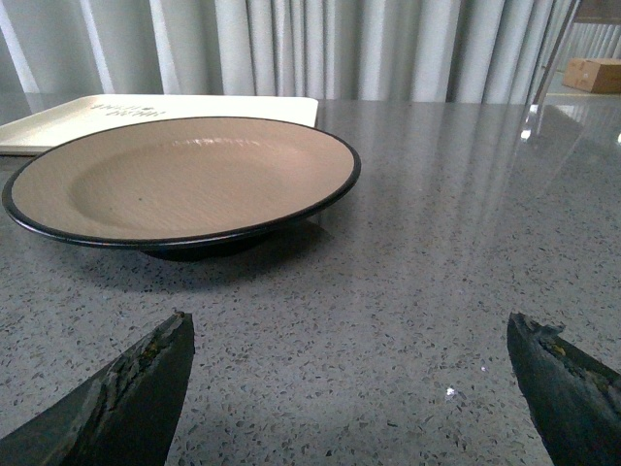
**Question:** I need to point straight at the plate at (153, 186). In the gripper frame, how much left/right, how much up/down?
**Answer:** 13.1 cm to the left; 4.6 cm down

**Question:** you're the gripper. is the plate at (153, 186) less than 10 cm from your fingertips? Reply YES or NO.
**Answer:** NO

